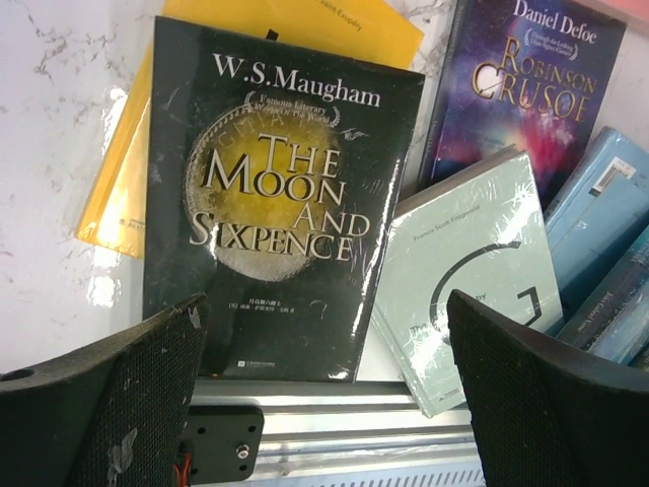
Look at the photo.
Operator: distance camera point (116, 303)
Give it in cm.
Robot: I'd say 27.2 centimetres.
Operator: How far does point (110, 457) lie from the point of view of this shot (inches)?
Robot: 3.2 inches, roughly.
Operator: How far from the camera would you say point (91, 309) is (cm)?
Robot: I'd say 26.8 centimetres.
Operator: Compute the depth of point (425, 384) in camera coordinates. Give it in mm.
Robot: The depth is 351 millimetres.
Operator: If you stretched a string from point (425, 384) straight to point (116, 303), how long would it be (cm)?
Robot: Estimated: 25.9 centimetres.
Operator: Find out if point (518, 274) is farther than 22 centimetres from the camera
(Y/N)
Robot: Y
